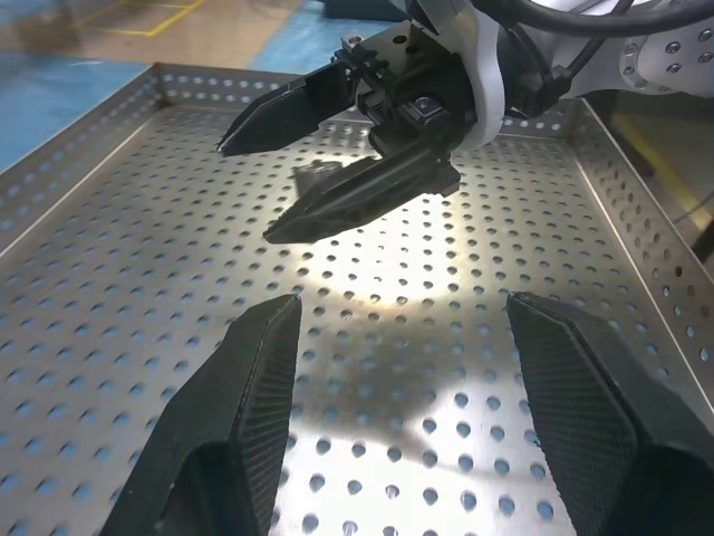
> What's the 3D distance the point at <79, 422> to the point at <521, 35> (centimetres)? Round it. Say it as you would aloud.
twenty-five centimetres
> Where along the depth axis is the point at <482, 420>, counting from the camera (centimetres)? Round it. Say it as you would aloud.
twenty centimetres
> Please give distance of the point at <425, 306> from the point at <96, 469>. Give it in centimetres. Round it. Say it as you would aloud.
seventeen centimetres
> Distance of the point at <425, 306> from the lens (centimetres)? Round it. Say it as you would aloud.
twenty-five centimetres
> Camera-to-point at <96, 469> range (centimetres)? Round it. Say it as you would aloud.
eighteen centimetres
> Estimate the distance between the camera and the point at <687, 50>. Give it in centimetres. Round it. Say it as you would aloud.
nineteen centimetres
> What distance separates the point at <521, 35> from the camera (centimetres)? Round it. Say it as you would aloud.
eighteen centimetres
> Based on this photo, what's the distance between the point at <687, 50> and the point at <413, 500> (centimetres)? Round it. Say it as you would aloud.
twenty-three centimetres
